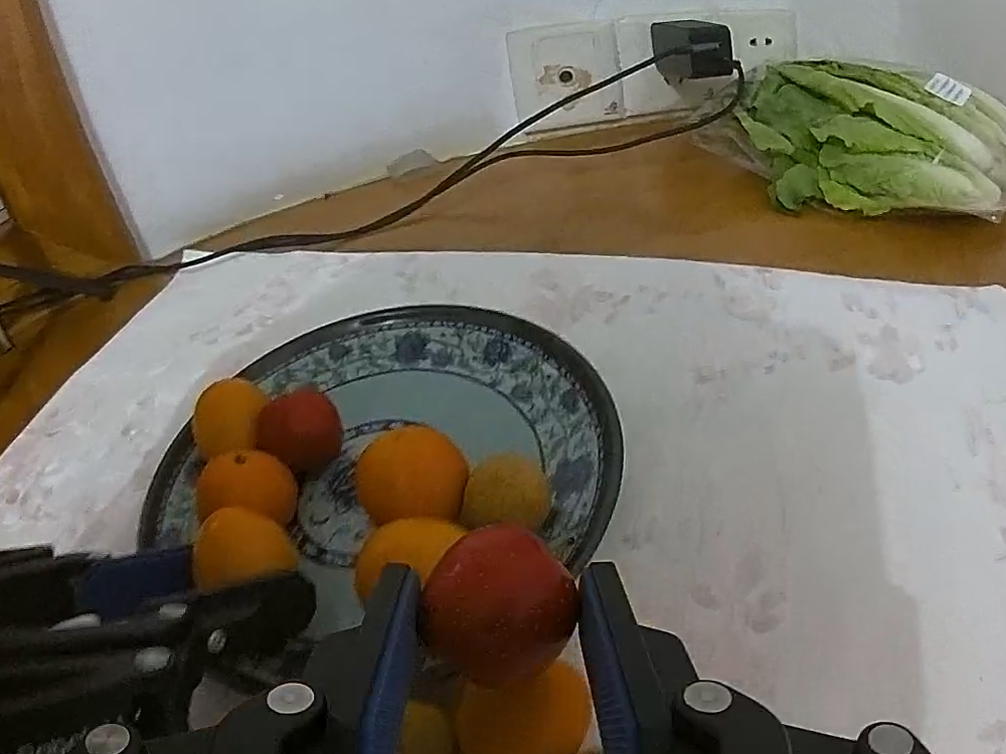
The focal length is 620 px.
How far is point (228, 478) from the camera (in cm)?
18.9
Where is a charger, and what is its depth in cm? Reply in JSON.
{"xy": [688, 48], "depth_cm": 36.8}
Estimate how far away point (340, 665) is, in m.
0.088
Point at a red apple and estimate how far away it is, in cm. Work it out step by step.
Pixel: (499, 600)
Endpoints: (442, 661), (550, 553)
Size in the image = √((550 - 442)² + (661 - 553)²) = 153 px
Actual size ≈ 3.0 cm
Distance = focal length × actual size / size in the image = 620 × 3.0 / 153 = 12.2 cm
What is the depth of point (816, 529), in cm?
17.8
